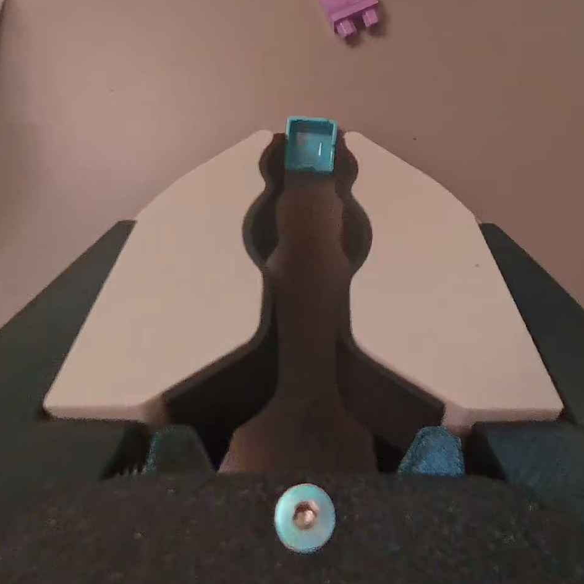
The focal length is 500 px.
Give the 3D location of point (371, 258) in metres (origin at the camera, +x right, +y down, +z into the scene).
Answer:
(0.014, -0.007, 0.086)

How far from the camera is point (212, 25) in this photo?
0.142m

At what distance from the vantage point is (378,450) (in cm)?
14.8

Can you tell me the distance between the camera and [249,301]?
0.263 feet

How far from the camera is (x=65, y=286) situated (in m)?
0.083

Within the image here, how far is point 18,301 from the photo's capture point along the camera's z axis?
158mm

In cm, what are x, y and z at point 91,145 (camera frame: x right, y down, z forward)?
(-6.2, -4.6, 15.0)

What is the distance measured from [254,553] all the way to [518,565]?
2.4 cm

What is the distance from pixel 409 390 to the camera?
0.070 metres

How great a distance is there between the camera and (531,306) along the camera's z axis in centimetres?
7.9

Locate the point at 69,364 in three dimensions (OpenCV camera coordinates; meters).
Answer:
(-0.030, 0.008, 0.073)

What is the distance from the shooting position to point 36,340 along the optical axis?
7.5cm

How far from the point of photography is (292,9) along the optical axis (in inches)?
5.45
